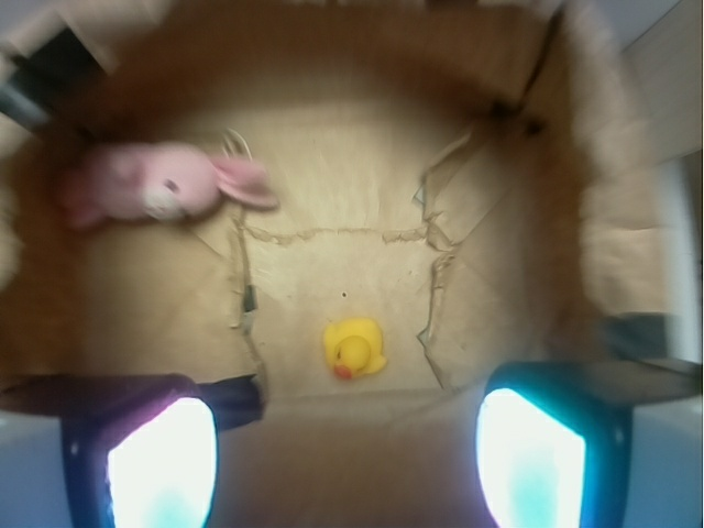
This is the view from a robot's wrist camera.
If you tore the picture into two strips with a vertical tear separating the yellow duck from the pink plush bunny, which strip would the yellow duck be on, the right or left strip?
Answer: right
Cropping in from just one edge, from which edge, top or bottom, would the yellow duck survive longer than the pink plush bunny?
Answer: top
If a pointer landed on the yellow duck when it was meant for the pink plush bunny, which direction would correct it, right or left?
Answer: left
